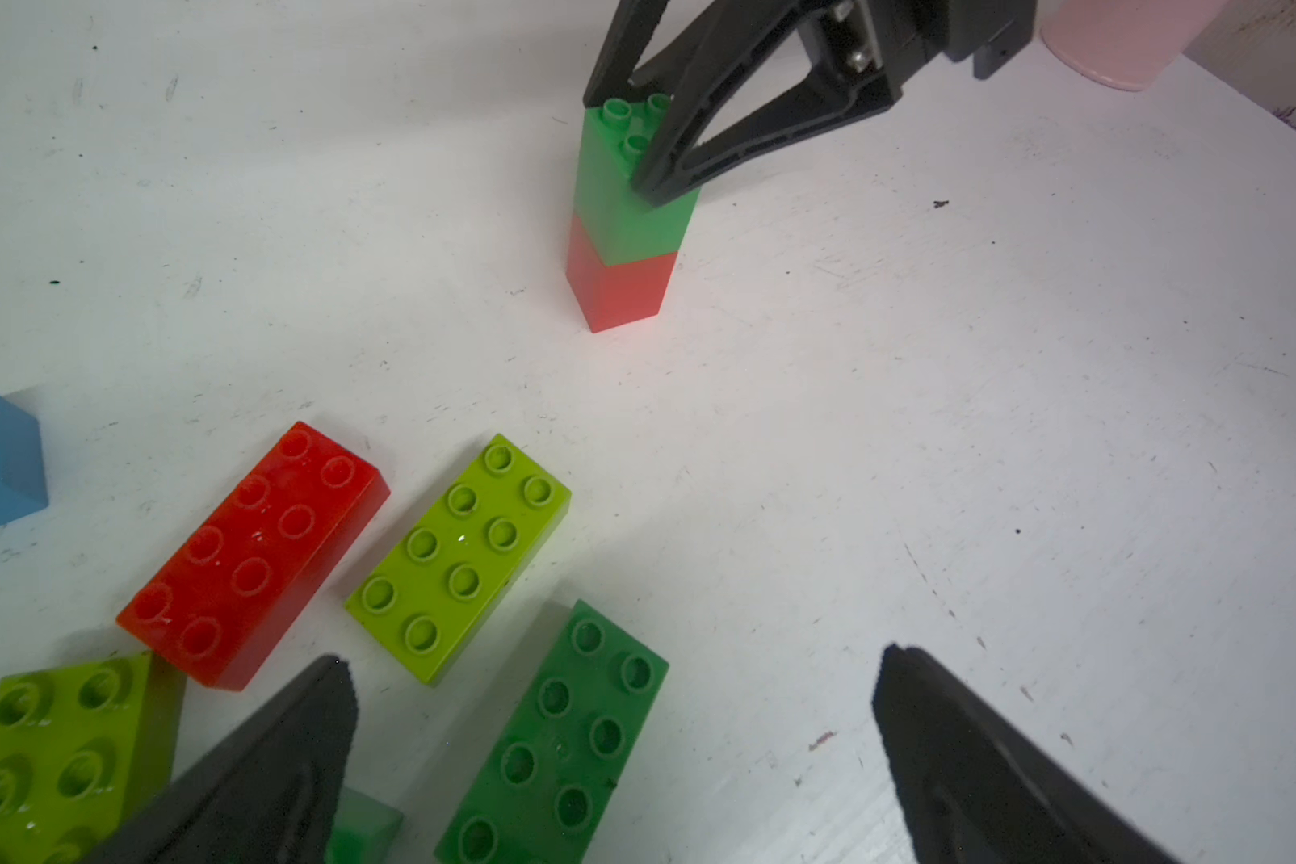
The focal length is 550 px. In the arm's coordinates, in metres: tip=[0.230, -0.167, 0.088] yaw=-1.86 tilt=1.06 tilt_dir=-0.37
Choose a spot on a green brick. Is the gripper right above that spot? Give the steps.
Green brick: at (604, 172)
Spot straight below the gripper: (591, 706)
Offset right in the picture ~ -0.005 m (measured parallel to the ground, though from here the point appears right of the landing spot)
Offset up in the picture ~ 0.137 m
Picture right, in the arm's axes = (cos(yaw), sin(yaw)) = (cos(-1.86), sin(-1.86)) = (-0.285, -0.958)
Picture up, in the arm's axes = (-sin(yaw), cos(yaw)) = (0.958, -0.285)
Move = offset right * picture right + offset up * picture up = -0.005 * (-0.285, -0.958) + 0.137 * (0.958, -0.285) = (0.133, -0.034) m
New position = tip + move = (0.230, -0.167) + (0.133, -0.034) = (0.363, -0.201) m
Length of the move = sqrt(0.133**2 + (-0.034)**2) = 0.137 m
Lined up (within 0.02 m)? 0.137 >= 0.02, so no
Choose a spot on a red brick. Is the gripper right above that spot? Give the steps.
Red brick: at (621, 288)
Spot straight below the gripper: (591, 706)
Offset right in the picture ~ 0.007 m
Offset up in the picture ~ 0.131 m
Picture right, in the arm's axes = (cos(yaw), sin(yaw)) = (cos(-1.86), sin(-1.86)) = (-0.285, -0.958)
Picture up, in the arm's axes = (-sin(yaw), cos(yaw)) = (0.958, -0.285)
Move = offset right * picture right + offset up * picture up = 0.007 * (-0.285, -0.958) + 0.131 * (0.958, -0.285) = (0.124, -0.044) m
New position = tip + move = (0.230, -0.167) + (0.124, -0.044) = (0.354, -0.211) m
Length of the move = sqrt(0.124**2 + (-0.044)**2) = 0.132 m
Lined up (within 0.02 m)? 0.132 >= 0.02, so no
